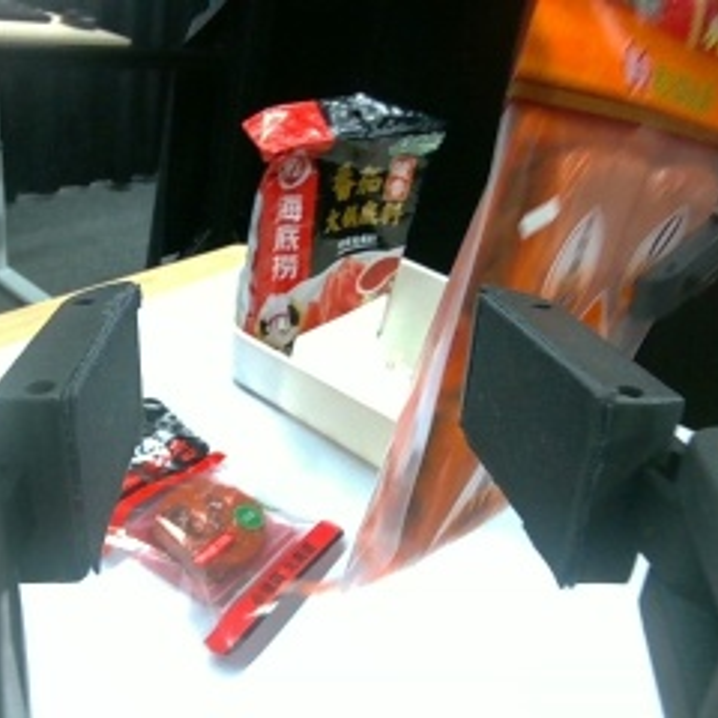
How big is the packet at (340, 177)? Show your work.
True size ≈ 15.3 cm
Endpoints: (336, 314), (343, 96)
Apparent size = √((343 - 336)² + (314 - 96)²) = 218 px
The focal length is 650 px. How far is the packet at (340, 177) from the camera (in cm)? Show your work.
Depth = focal length × true size / apparent size = 650 × 15.3 / 218 = 45.6 cm
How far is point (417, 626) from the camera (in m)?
0.338
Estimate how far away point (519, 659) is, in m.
0.330
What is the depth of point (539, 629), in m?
0.348
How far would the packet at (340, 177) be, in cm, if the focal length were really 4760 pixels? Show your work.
Depth = focal length × true size / apparent size = 4760 × 15.3 / 218 = 334.1 cm
